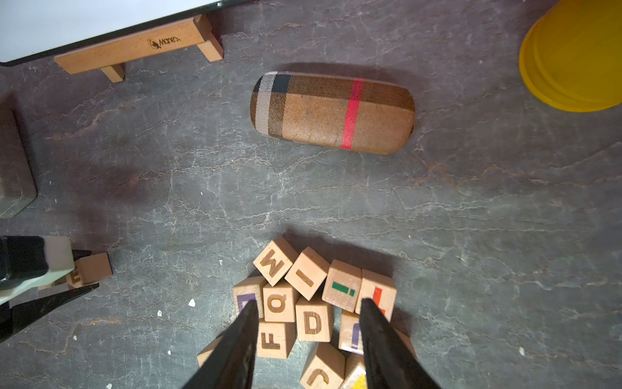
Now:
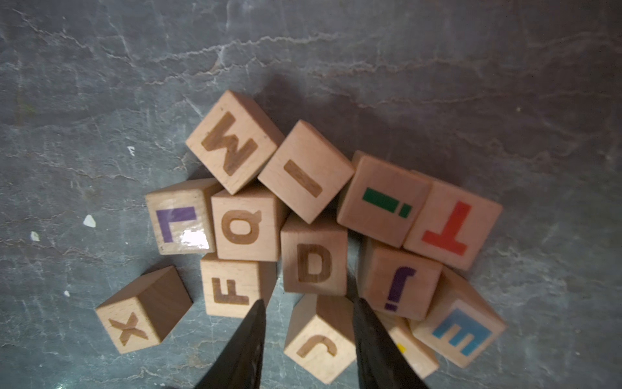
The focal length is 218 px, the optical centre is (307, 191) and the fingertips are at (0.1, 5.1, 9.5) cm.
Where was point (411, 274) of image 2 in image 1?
[361, 327]
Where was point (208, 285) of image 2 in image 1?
[259, 337]
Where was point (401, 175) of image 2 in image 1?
[347, 275]
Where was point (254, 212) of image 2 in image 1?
[282, 295]
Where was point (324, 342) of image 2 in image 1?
[321, 374]
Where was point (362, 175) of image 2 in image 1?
[330, 276]
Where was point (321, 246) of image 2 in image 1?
[315, 312]
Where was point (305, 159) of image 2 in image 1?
[305, 269]
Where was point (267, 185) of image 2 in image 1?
[288, 281]
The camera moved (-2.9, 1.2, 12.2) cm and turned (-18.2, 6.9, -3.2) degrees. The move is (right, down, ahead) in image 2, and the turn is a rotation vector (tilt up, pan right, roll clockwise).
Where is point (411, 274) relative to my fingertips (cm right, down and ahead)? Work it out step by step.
Same point in image 1: (361, 327)
Lens distortion: small
Without the rotation = (361, 327) rotated by (18.2, -6.9, 3.2) degrees = (324, 244)
Disparity in x = 324 - 411 = -87 px
Pixels from centre = 324 - 307 = 17 px
Depth = (focal length · move right - pixels from centre · move ahead) / disparity = (218 · (-2.9) - 17 · 12.2) / (-87) = (-632.2 - 207.4) / (-87) = -839.6 / (-87) = 9.7 cm
Right of the camera ≈ 4.6 cm
Down from the camera ≈ 3.4 cm
From the fingertips = (right, down, depth) - fingertips = (4.6, 3.4, 9.7) - (0.1, 5.1, 9.5) = (4.5, -1.7, 0.2) cm
Between the fingers? maybe
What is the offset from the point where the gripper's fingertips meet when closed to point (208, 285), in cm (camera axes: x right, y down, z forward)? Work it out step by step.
Same point in image 1: (259, 337)
Lens distortion: small, but non-square pixels can throw off triangulation
Estimated depth ≈ 11.0 cm
Right of the camera ≈ -5.0 cm
Down from the camera ≈ 4.5 cm
From the fingertips = (right, down, depth) - fingertips = (-5.0, 4.5, 11.0) - (0.1, 5.1, 9.5) = (-5.1, -0.6, 1.5) cm
Between the fingers? no
